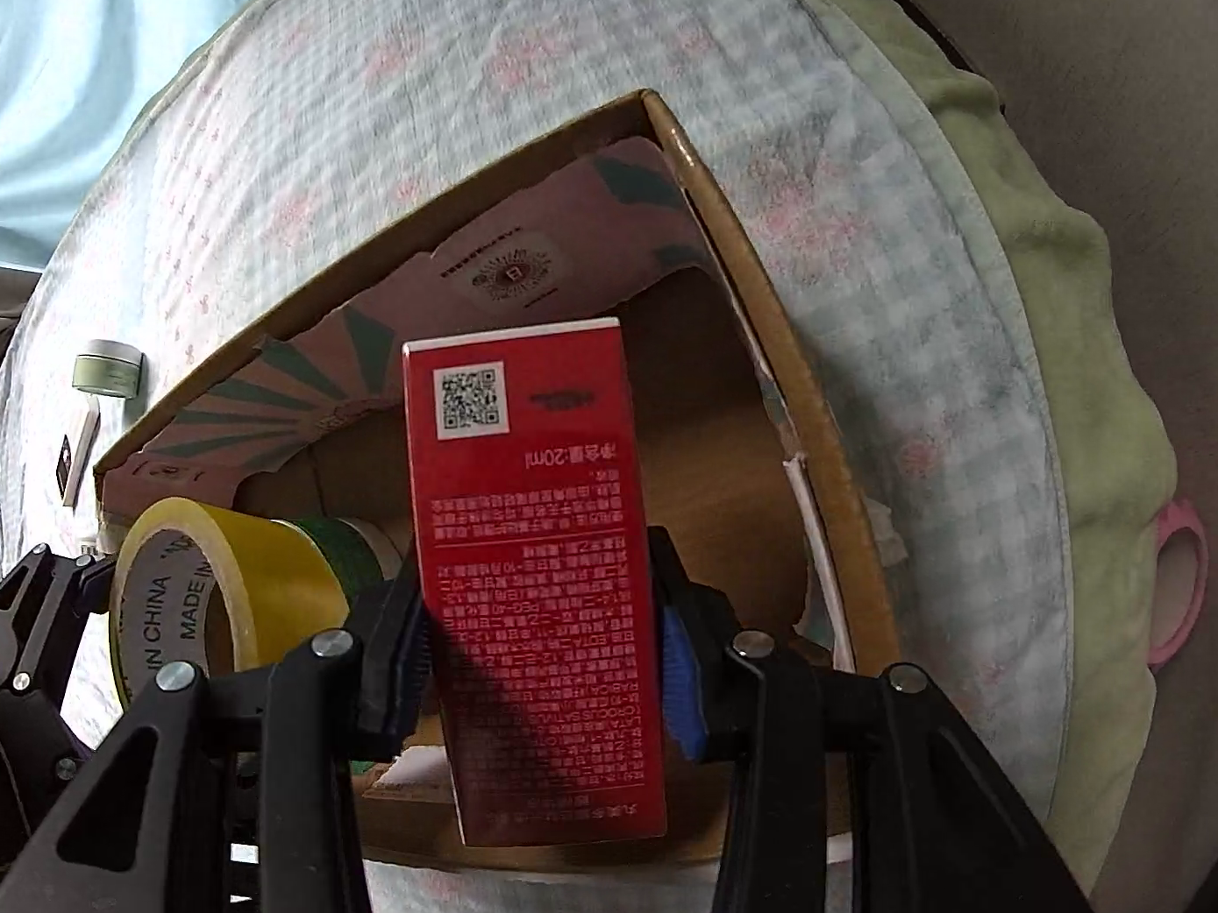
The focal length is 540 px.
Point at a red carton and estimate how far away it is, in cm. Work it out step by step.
Location: (523, 456)
Edges: (425, 600), (649, 575)
Apparent span = sqrt((649 - 425)^2 + (600 - 575)^2) = 225 px
Real span ≈ 4.0 cm
Distance from the camera = focal length * real span / apparent span = 540 * 4.0 / 225 = 9.6 cm
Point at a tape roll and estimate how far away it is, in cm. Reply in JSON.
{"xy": [260, 599], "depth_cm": 12.1}
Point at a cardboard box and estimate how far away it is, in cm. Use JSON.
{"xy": [728, 480], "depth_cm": 17.6}
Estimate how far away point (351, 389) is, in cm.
20.4
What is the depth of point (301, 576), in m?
0.134
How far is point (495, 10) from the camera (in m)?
0.256
